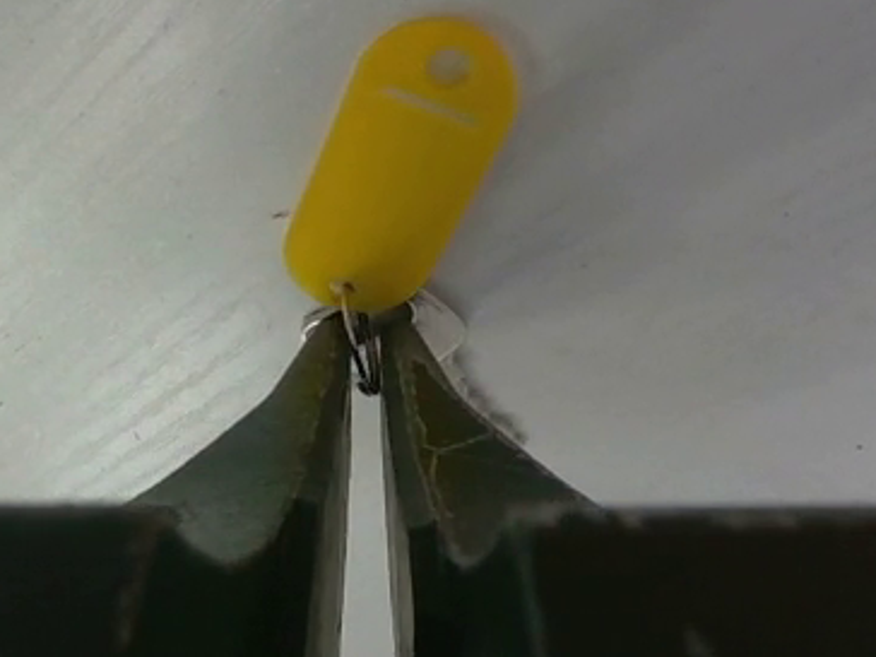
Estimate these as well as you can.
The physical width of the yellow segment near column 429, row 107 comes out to 0.9 inches.
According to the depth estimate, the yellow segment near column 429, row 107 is 4.8 inches from the camera.
